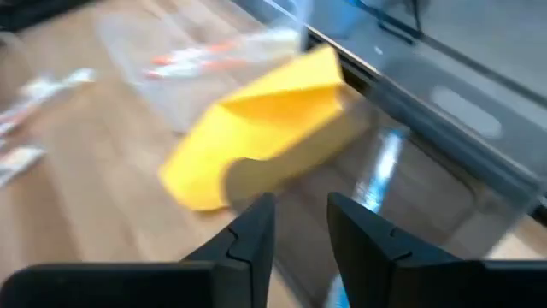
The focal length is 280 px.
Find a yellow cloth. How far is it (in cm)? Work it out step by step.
Position in the image: (257, 123)
Endpoints: (172, 194), (337, 61)
Size in pixels = √((337 − 172)² + (194 − 61)²) = 212 px
True size ≈ 20.6 cm
Depth = focal length × true size / size in pixels = 280 × 20.6 / 212 = 27.2 cm
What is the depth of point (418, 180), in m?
0.252
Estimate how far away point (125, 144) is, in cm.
30.2
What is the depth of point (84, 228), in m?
0.252
